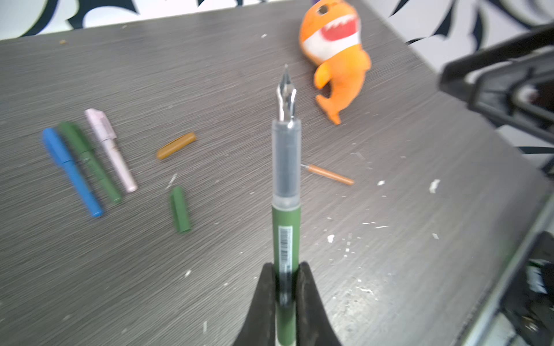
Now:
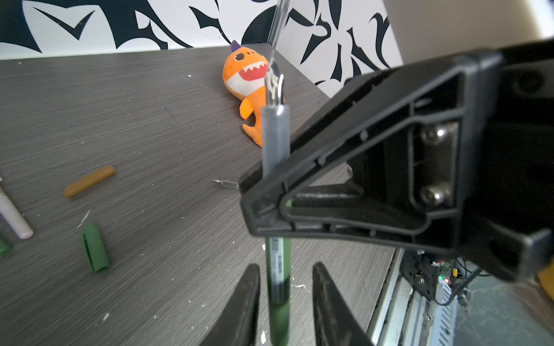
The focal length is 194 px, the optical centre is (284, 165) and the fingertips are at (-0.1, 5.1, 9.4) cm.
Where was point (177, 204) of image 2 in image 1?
[248, 178]
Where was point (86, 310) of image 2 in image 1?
[173, 263]
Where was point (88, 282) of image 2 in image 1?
[175, 239]
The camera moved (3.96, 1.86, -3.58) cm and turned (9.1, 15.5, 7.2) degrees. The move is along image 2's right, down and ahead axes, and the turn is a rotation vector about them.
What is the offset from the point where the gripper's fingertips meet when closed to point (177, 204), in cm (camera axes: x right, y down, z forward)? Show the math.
Same point in image 1: (248, 178)
Lens distortion: small, but non-square pixels can throw off triangulation
Depth ≈ 30.1 cm
Right of the camera ≈ -16.6 cm
Down from the camera ≈ 5.7 cm
Offset = (right, down, depth) − fingertips = (-16.6, 5.7, 30.1) − (-0.1, 5.1, 9.4) = (-16.5, 0.6, 20.7) cm
Between the fingers? no
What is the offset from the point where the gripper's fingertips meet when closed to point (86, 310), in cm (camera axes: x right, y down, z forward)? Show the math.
Same point in image 1: (173, 263)
Lens distortion: small
Corrected for the turn = (173, 263) rotated by (-9.1, -15.5, -7.2) degrees = (88, 360)
Disparity in y = 360 − 310 = 50 px
Pixels from centre = 360 − 165 = 195 px
Depth = (focal length × move down − pixels from centre × move ahead) ÷ disparity = (194 × 1.86 − 195 × (-3.58)) ÷ 50 = (360.84 − (-698.1)) ÷ 50 = 1058.94 ÷ 50 = 21.2 cm
Right of the camera ≈ -21.7 cm
Down from the camera ≈ 14.8 cm
Offset = (right, down, depth) − fingertips = (-21.7, 14.8, 21.2) − (-0.1, 5.1, 9.4) = (-21.6, 9.7, 11.8) cm
Between the fingers? no
